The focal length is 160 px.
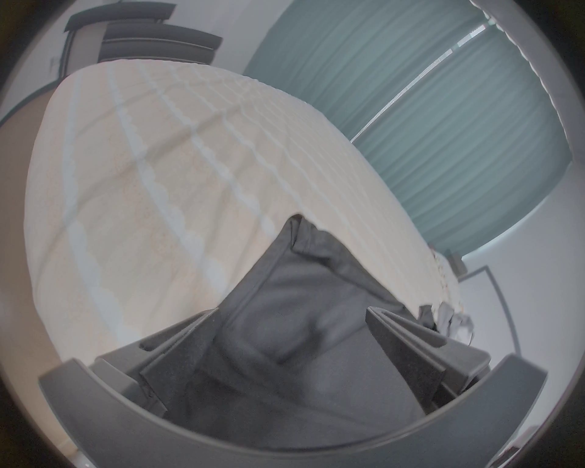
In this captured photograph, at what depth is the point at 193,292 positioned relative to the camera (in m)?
0.10

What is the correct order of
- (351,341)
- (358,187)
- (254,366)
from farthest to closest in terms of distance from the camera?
(358,187)
(351,341)
(254,366)

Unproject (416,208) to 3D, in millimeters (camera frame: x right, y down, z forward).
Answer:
(1241, -261, 1304)

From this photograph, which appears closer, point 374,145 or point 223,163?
point 223,163

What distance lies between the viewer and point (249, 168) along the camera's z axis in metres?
0.20

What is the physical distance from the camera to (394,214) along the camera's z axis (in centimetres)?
65.0

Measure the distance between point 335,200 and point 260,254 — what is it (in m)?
0.21

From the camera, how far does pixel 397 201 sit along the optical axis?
38.37 inches

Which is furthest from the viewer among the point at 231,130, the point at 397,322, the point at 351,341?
the point at 231,130

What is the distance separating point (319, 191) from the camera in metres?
0.28

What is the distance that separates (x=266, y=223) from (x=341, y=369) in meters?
0.17

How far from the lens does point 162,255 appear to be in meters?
0.10

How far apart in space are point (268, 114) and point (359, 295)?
449 mm

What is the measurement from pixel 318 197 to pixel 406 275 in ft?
1.15

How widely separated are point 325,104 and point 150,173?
5.711 feet

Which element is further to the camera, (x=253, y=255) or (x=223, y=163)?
(x=223, y=163)

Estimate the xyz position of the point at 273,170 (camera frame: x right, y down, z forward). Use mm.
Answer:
(-26, -95, 225)

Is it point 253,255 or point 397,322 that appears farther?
point 253,255

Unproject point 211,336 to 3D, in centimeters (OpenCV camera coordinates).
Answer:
(-4.8, 6.2, 8.0)

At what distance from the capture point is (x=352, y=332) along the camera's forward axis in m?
0.16

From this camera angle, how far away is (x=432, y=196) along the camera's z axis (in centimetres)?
117.0

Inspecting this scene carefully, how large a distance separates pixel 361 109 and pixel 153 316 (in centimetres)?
176.2

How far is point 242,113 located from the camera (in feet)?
0.87
